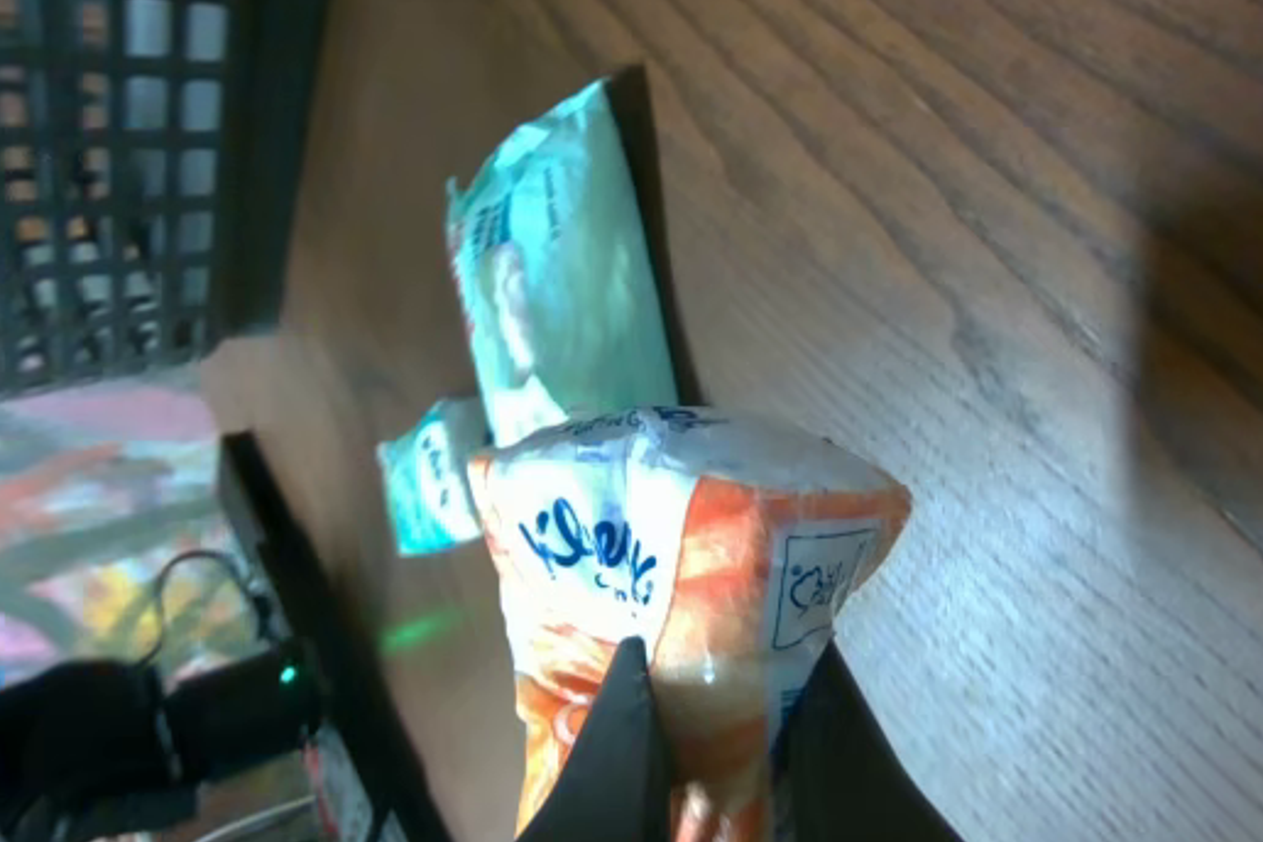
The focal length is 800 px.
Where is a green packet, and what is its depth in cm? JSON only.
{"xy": [549, 255], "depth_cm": 22.3}
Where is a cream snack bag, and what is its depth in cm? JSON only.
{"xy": [691, 529], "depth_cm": 7.2}
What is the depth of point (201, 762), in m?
0.426
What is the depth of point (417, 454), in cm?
30.4
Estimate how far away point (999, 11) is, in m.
0.157
